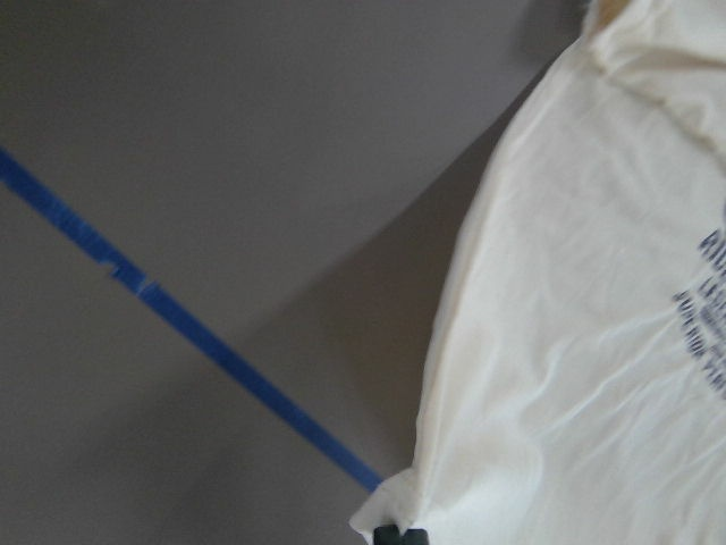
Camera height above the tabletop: 244 mm
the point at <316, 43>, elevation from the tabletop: 0 mm
